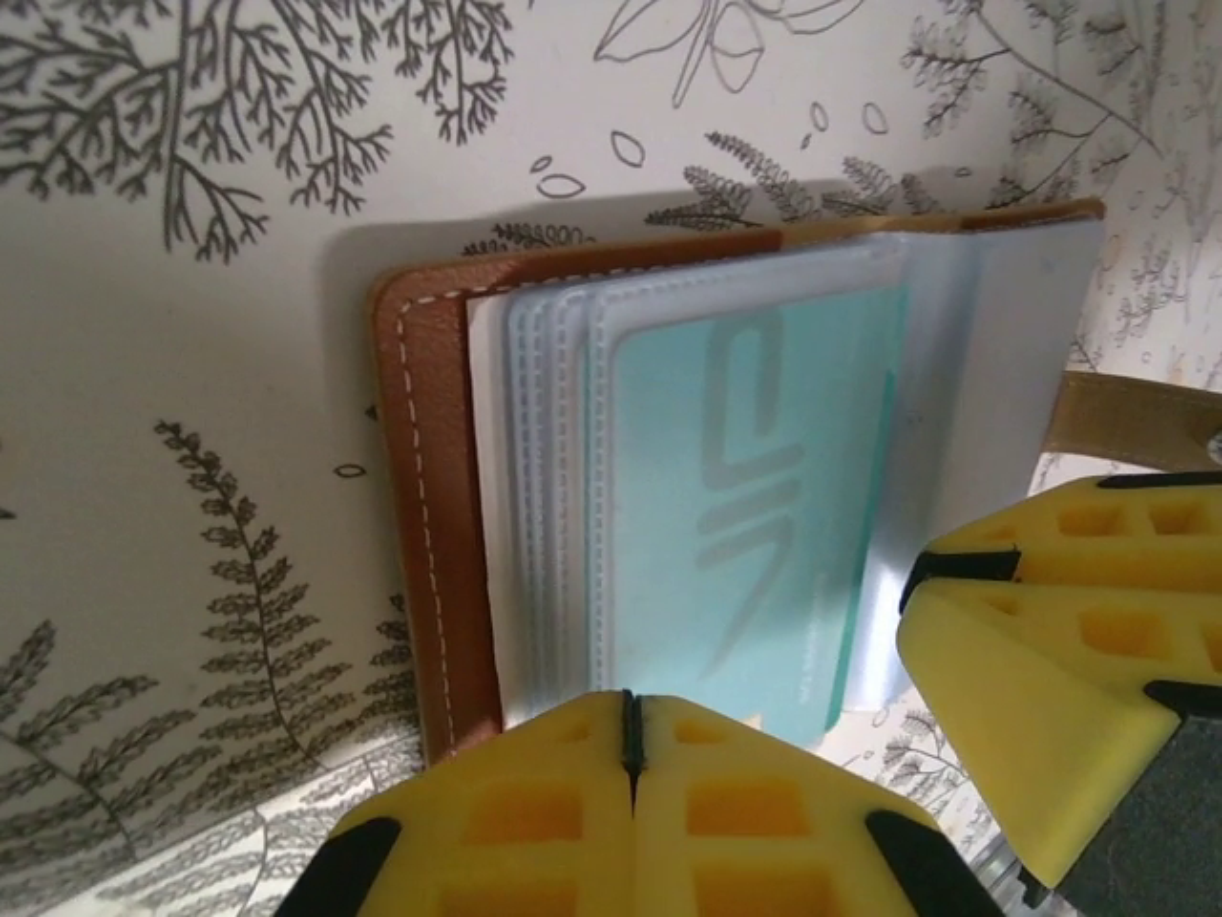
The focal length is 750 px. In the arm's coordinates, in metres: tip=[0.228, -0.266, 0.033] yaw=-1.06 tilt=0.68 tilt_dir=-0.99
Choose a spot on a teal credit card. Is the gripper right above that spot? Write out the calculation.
Teal credit card: at (745, 518)
Spot straight below the gripper: (592, 697)
Gap right in the image ≈ 0.026 m
Gap up in the image ≈ 0.018 m
Image right, in the arm's axes = (cos(yaw), sin(yaw)) = (cos(-1.06), sin(-1.06)) = (0.489, -0.872)
Image up, in the arm's axes = (-sin(yaw), cos(yaw)) = (0.872, 0.489)
Move = gap right × image right + gap up × image up = 0.026 × (0.489, -0.872) + 0.018 × (0.872, 0.489) = (0.028, -0.014) m
Target = tip + move = (0.228, -0.266) + (0.028, -0.014) = (0.256, -0.280) m
Distance to move = √(0.028² + (-0.014)²) = 0.031 m
Lined up (within 0.02 m)? 0.031 ≥ 0.02, so no
